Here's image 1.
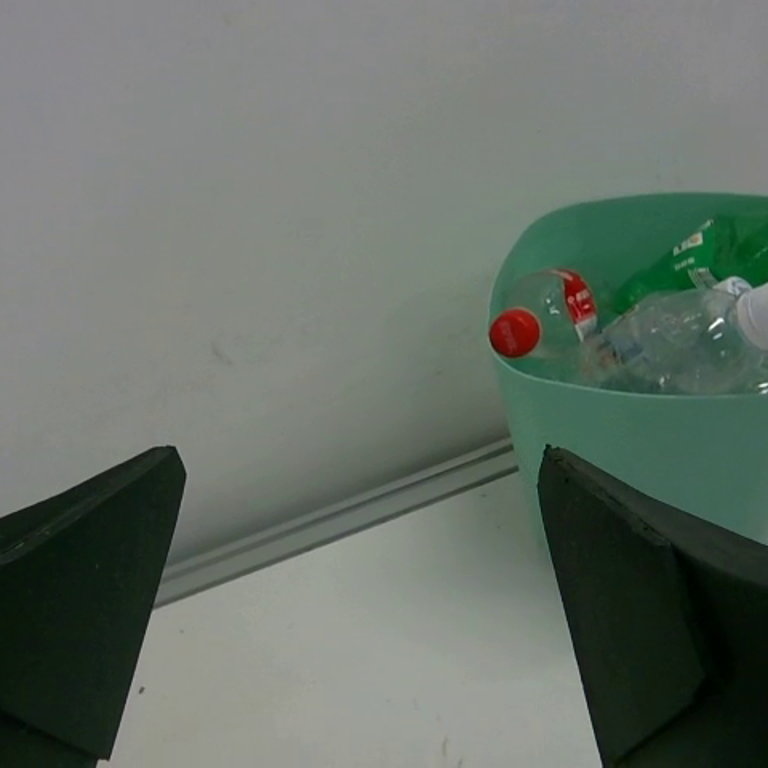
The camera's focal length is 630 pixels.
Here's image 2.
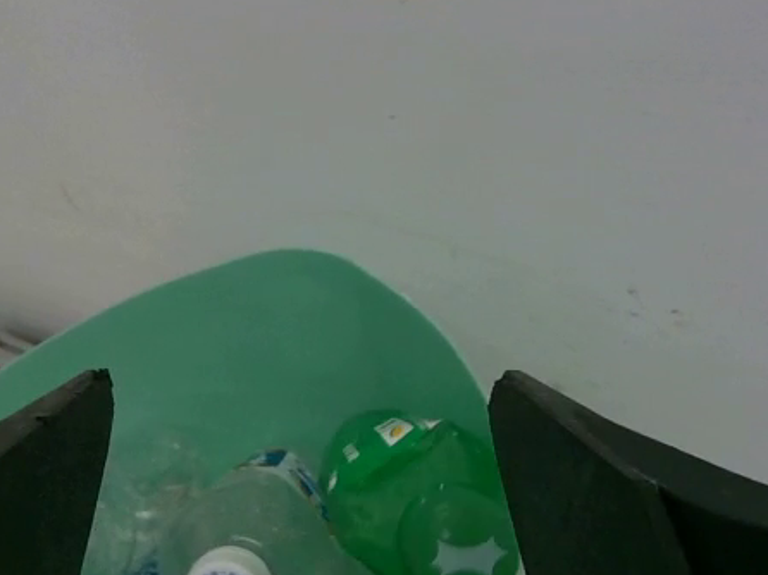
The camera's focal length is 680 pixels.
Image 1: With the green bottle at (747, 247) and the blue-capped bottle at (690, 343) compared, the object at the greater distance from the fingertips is the green bottle.
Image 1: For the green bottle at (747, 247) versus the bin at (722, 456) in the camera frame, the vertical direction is up.
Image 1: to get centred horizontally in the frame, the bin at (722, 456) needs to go left.
